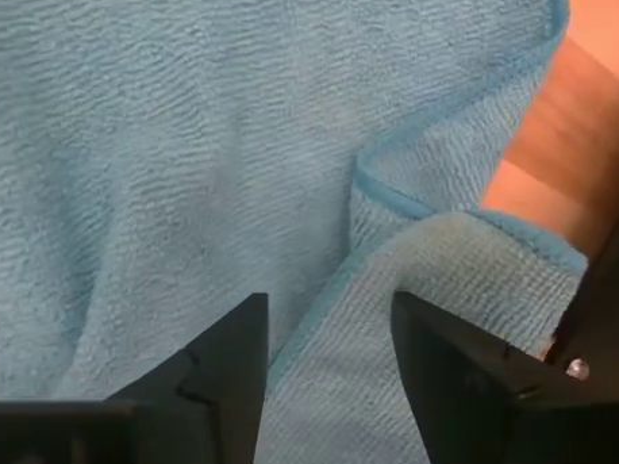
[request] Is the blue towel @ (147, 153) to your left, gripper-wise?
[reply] Yes.
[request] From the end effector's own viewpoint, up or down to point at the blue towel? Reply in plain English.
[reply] Head up to aim at the blue towel.
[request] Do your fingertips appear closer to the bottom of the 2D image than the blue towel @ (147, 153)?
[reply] Yes.
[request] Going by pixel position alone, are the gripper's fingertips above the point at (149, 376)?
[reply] Yes.
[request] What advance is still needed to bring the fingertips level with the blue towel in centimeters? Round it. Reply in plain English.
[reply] Roughly 2 centimeters.
